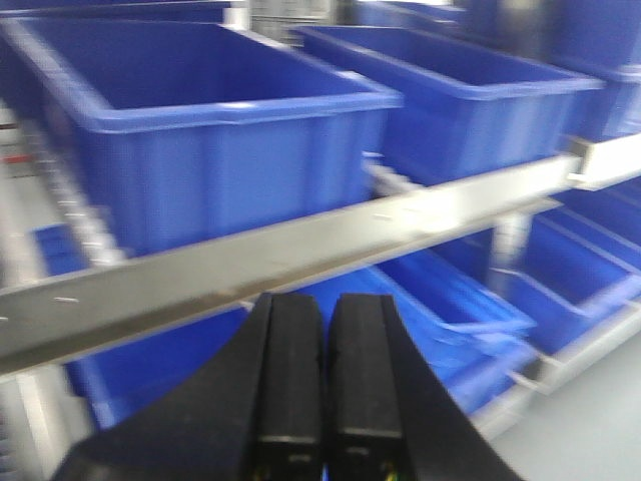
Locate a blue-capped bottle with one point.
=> This photo doesn't show any blue-capped bottle.
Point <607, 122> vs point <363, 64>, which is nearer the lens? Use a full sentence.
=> From the camera's viewpoint, the closer of point <607, 122> and point <363, 64> is point <363, 64>.
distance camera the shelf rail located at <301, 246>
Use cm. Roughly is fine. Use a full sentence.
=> Measured from the camera, the shelf rail located at <301, 246> is 62 centimetres away.
